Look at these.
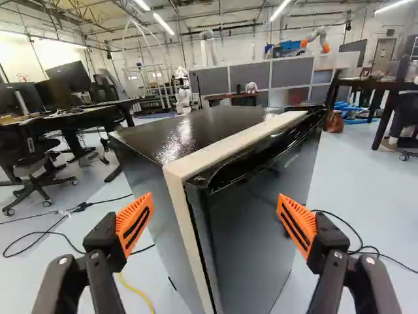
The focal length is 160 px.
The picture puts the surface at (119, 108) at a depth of 1.71 m.
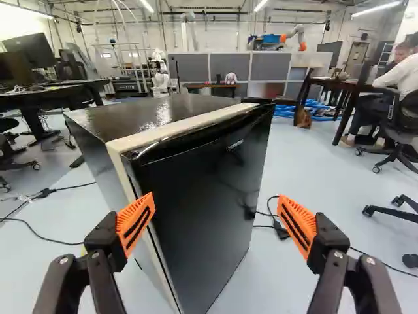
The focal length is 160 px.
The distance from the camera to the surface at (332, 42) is 6.20 m.
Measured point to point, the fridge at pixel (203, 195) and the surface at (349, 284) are 0.27 m apart.
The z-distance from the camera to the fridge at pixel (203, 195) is 0.35 m.
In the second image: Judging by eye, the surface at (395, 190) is 1.34 m from the camera.
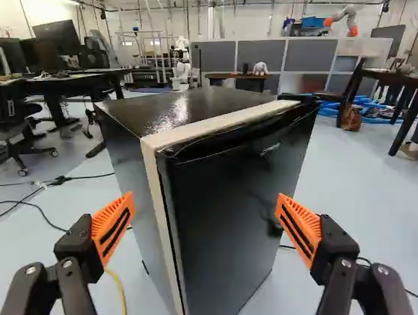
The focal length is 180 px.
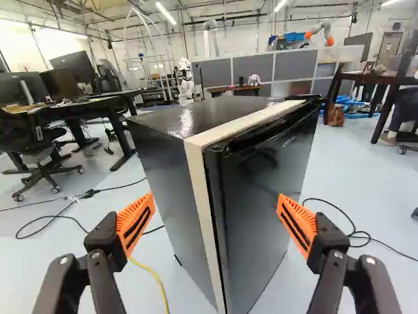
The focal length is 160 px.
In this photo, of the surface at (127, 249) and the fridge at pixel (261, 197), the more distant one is the fridge at pixel (261, 197).
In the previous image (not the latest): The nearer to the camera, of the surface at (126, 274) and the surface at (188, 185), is the surface at (188, 185).
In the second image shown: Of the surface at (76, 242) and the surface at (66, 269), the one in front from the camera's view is the surface at (66, 269).
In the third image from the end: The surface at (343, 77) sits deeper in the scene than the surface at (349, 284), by 1.91 m.
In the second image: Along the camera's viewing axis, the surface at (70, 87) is 1.31 m out.
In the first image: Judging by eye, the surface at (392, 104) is 1.58 m from the camera.
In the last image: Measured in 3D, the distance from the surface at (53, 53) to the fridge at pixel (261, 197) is 6.71 m.
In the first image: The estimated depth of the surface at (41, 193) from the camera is 1.50 m.
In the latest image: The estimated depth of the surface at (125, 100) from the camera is 1.80 m.
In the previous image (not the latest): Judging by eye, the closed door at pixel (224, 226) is 0.38 m from the camera.
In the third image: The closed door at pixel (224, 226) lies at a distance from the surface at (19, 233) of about 1.37 m.
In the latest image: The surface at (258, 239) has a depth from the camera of 0.45 m.
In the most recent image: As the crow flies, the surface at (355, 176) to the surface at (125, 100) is 2.52 m.
